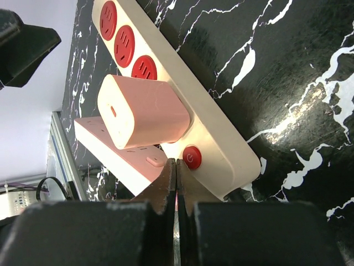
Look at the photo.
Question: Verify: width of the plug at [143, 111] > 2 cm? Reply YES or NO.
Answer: YES

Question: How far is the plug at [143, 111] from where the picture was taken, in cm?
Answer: 11.6

